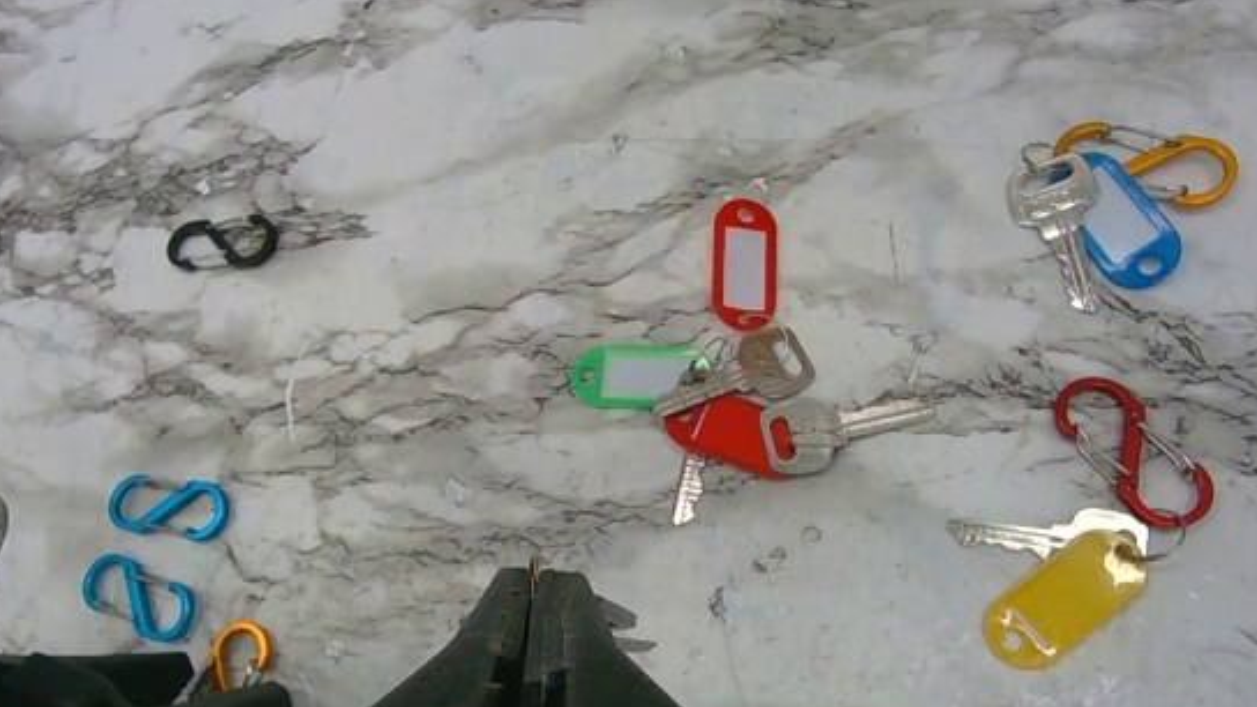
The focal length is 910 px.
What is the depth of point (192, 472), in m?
0.350
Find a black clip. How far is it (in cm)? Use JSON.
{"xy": [188, 229], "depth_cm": 38.2}
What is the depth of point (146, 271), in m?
0.386
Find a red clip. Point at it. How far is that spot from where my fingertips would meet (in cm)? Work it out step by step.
Where the fingertips would meet: pixel (538, 587), depth ≈ 14.9 cm
Red clip: pixel (1121, 472), depth ≈ 25.7 cm
Forward = object depth - fingertip depth = 25.7 - 14.9 = 10.8 cm
Right of the fingertips ≈ 16.1 cm
Down from the fingertips ≈ -1.9 cm
Straight-line distance = √(forward² + right² + down²) = √(10.8² + 16.1² + (-1.9)²) = 19.5 cm
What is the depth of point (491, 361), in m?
0.328
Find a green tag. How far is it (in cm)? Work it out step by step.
Pixel: (613, 377)
Edges: (571, 376), (682, 376)
Size in pixels = 682 - 571 = 111 px
Actual size ≈ 3.9 cm
Depth = focal length × actual size / size in pixels = 910 × 3.9 / 111 = 32.0 cm
